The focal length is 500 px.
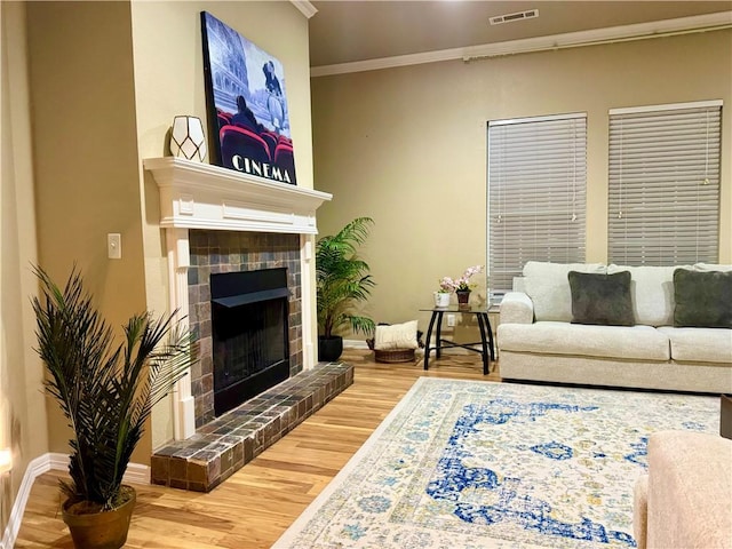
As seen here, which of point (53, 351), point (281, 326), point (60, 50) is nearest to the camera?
point (53, 351)

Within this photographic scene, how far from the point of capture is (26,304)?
233 cm

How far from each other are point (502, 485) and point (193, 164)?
6.63ft

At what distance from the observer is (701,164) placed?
169 inches

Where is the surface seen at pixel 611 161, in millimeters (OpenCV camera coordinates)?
(2192, -1007, 4484)

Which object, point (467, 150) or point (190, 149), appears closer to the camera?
point (190, 149)

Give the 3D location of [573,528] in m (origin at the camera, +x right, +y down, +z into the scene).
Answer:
(0.79, 0.96, 1.90)

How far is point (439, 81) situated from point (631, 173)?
1952 mm

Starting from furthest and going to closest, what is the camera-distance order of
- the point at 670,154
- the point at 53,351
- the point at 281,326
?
the point at 670,154 → the point at 281,326 → the point at 53,351

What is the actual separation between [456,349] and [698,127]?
2.85 metres

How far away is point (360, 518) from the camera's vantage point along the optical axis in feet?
6.57

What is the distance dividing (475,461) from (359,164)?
344 centimetres

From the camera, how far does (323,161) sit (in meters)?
5.31

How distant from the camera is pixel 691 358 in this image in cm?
343

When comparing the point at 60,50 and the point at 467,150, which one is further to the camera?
the point at 467,150

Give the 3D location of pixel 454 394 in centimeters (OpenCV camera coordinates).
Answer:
(64, 86, 363)

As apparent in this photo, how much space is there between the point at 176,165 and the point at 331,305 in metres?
2.66

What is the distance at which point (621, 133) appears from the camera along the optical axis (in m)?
4.45

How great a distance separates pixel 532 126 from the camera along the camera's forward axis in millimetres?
4691

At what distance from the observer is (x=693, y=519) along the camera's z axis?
0.78 meters

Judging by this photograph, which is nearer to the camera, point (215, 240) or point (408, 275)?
point (215, 240)

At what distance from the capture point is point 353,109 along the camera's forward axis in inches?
203

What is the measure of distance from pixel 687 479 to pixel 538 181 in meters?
4.15
